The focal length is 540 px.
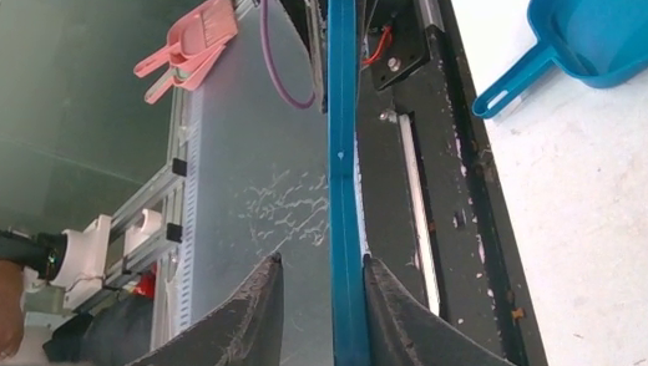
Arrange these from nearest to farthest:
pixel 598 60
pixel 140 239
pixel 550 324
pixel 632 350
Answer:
1. pixel 632 350
2. pixel 550 324
3. pixel 598 60
4. pixel 140 239

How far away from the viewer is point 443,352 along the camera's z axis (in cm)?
8.2

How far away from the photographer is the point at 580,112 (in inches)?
15.74

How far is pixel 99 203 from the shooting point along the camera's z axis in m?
1.831

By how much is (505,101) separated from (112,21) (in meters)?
1.239

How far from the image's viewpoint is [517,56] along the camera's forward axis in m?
0.461

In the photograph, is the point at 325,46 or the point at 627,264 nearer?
the point at 325,46

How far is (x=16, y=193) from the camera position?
68.37 inches

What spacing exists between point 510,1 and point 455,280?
255 millimetres

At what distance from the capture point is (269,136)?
0.730 m

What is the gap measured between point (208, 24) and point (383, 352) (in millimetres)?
956

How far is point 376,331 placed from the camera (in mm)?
106

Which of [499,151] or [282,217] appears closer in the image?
[499,151]

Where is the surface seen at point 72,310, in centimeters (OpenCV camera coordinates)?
(-50.6, 25.8, 107.1)

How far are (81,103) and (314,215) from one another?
1203mm

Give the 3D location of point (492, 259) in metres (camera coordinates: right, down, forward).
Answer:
(0.133, 0.061, 0.420)

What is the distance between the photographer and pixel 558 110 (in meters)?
0.414

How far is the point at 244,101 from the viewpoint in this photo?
0.820 metres

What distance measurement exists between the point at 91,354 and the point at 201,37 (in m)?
0.629

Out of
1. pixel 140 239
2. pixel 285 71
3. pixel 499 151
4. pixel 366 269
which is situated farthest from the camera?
pixel 140 239

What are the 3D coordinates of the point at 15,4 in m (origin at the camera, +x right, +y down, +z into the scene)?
(-0.745, -0.431, 1.312)

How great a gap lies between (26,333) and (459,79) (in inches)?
39.17

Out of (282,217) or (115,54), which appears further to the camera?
(115,54)
